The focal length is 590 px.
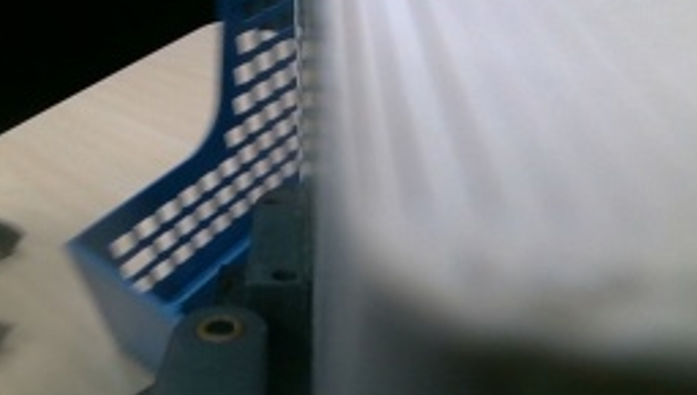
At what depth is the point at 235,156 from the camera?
388 millimetres

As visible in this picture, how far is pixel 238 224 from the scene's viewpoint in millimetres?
411

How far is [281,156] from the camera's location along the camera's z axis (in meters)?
0.427

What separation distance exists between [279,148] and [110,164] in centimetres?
19.0

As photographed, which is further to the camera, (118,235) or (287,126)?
(287,126)

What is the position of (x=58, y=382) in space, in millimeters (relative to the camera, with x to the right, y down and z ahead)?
(-173, 111, 338)

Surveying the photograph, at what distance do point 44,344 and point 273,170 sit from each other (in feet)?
0.625

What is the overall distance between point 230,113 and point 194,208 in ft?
0.211

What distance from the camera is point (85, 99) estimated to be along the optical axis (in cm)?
61.7

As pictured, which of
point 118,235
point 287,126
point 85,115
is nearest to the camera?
point 118,235

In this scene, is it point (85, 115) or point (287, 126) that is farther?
point (85, 115)

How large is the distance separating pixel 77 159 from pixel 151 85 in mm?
141

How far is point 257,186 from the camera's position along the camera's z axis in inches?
16.37

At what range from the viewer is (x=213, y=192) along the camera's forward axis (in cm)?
37.8

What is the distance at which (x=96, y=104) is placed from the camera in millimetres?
604

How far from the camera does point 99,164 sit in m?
0.518

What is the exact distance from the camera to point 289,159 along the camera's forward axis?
43.4 cm

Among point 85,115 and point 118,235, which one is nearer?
point 118,235

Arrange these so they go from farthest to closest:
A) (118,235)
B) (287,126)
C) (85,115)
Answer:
(85,115) > (287,126) > (118,235)

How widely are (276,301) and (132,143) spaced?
50.6 centimetres

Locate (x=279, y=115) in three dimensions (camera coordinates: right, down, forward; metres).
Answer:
(-0.049, -0.057, 0.410)

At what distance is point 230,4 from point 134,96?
0.318 meters

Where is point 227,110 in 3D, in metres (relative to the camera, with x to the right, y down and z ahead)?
(-0.076, -0.055, 0.365)
